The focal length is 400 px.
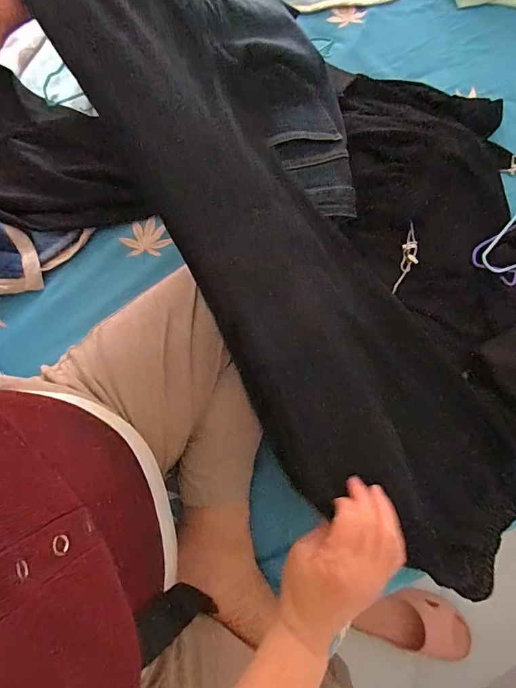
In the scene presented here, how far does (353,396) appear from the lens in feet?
1.67

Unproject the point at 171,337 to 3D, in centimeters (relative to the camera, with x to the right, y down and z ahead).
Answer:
(-10.0, -1.2, 47.4)

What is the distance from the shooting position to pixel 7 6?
0.33m

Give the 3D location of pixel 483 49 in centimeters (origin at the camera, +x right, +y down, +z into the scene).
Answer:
(41.8, -54.8, 66.6)

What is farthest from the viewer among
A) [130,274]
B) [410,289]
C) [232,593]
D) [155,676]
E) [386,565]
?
[130,274]

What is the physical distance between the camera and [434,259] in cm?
54.6

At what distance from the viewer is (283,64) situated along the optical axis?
1.815 ft

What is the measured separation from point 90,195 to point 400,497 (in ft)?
2.01

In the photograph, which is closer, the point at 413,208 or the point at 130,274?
the point at 413,208

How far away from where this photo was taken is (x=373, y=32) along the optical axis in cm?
69.7

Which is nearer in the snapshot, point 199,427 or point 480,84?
point 199,427

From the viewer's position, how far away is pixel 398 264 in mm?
548

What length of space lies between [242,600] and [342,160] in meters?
0.59

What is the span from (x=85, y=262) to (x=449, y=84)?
0.71 meters

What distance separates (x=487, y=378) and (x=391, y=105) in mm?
453

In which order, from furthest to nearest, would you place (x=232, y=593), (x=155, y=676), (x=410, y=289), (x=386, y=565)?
(x=410, y=289) → (x=232, y=593) → (x=155, y=676) → (x=386, y=565)

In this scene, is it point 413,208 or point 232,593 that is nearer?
point 232,593

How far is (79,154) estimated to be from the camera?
63.1cm

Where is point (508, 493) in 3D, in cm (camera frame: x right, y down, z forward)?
(30.4, 17.6, 48.4)

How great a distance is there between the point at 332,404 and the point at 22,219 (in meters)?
0.53

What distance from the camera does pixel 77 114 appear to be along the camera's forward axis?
26.14 inches

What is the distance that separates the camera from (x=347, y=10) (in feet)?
2.31

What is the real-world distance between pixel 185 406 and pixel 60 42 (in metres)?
0.41
